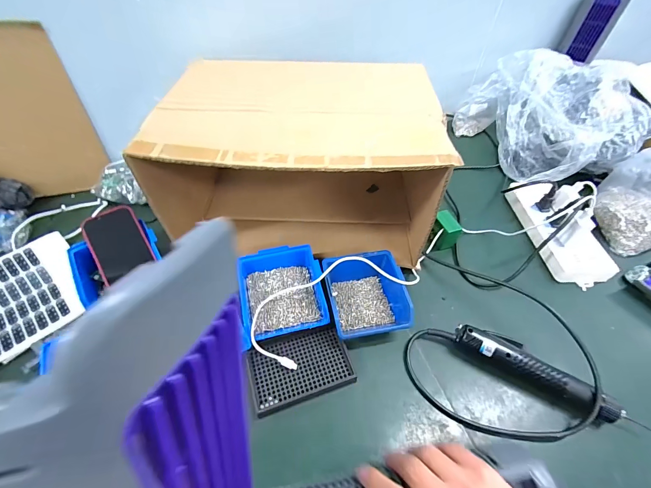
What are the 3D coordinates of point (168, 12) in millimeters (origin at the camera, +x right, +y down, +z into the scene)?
(-421, -620, 835)

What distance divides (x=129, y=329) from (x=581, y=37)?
112.9cm

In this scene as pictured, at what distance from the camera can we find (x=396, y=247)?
57.0 centimetres

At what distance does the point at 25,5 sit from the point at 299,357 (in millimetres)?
959

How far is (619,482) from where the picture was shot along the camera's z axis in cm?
36.8

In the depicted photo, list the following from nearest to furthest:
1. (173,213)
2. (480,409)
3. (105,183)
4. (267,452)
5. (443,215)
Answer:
1. (267,452)
2. (480,409)
3. (173,213)
4. (443,215)
5. (105,183)

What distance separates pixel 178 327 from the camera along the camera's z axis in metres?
0.076

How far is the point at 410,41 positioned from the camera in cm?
82.2

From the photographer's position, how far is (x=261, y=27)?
0.865 m

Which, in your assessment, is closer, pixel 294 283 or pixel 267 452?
pixel 267 452

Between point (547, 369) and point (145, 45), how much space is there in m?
1.113

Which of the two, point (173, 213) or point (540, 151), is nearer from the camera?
point (173, 213)

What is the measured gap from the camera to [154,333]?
6.8 cm

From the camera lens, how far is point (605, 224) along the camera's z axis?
61.3 cm

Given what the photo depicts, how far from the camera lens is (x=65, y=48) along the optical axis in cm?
74.6

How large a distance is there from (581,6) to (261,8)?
2.640 ft

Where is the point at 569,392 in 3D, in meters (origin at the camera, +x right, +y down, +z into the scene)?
(0.312, 0.190, 0.398)

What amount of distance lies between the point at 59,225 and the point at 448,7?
0.991 meters

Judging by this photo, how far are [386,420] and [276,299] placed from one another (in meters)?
0.225

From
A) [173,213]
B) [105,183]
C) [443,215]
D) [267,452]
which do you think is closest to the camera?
[267,452]

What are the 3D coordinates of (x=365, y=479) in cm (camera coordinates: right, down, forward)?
(3.8, 22.1, 29.3)

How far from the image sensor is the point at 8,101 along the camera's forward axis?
581 millimetres

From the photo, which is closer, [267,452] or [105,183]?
[267,452]
